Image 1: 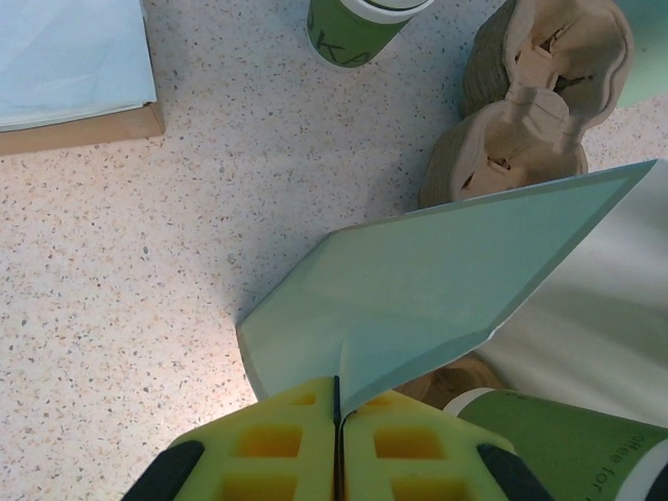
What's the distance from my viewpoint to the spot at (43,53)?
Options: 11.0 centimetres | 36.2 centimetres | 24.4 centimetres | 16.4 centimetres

24.4 centimetres

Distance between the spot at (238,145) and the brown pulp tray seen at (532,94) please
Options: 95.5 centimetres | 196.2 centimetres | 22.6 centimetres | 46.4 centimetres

22.6 centimetres

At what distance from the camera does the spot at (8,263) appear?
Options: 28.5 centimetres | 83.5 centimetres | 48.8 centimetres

28.5 centimetres

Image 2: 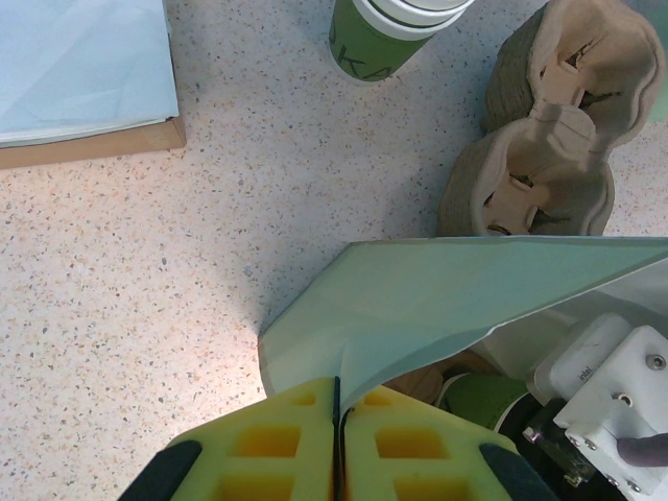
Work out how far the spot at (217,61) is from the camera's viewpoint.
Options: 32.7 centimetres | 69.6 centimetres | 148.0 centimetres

32.7 centimetres

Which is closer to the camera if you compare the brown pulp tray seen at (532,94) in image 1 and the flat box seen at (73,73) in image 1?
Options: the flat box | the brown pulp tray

the flat box

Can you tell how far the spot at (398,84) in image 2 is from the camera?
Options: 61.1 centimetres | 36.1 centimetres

36.1 centimetres

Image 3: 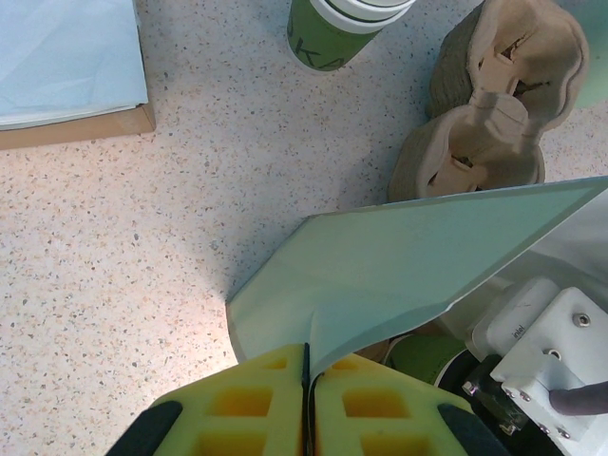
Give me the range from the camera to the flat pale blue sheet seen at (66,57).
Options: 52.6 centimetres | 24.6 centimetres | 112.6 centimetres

24.6 centimetres

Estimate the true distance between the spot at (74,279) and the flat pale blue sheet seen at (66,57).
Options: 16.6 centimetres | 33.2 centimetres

16.6 centimetres

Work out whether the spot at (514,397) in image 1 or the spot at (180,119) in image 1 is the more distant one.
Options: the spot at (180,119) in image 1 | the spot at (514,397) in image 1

the spot at (180,119) in image 1

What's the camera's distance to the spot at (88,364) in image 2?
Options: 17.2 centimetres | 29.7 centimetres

29.7 centimetres

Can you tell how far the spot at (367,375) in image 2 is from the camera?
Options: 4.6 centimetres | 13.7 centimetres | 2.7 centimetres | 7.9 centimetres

7.9 centimetres

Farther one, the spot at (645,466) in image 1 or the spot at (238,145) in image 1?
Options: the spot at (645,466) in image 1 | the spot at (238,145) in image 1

the spot at (238,145) in image 1

